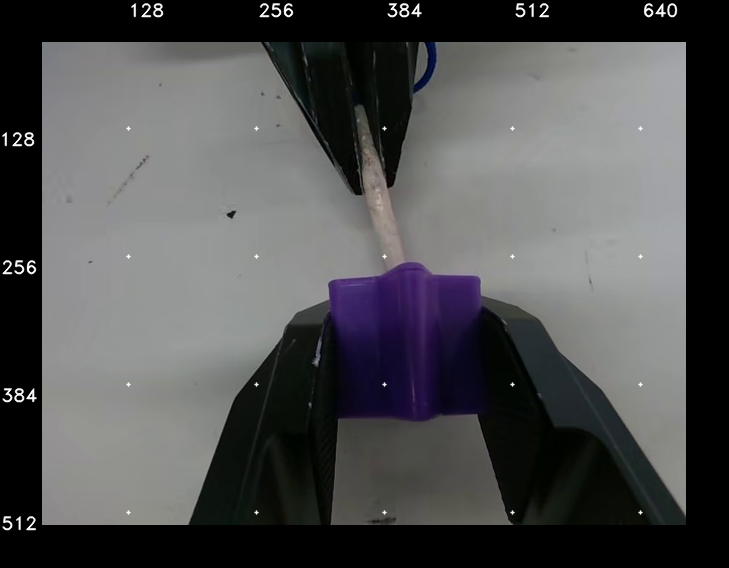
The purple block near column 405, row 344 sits 74 mm from the camera.
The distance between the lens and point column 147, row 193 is 113 mm.
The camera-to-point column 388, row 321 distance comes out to 77 mm.
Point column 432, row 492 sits 76 mm from the camera.
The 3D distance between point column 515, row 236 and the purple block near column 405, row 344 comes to 55 mm.
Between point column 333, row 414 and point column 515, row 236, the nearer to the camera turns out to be point column 333, row 414.
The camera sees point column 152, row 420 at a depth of 94 mm.
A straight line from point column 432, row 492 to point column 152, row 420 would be 67 mm long.
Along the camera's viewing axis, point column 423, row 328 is 74 mm out.
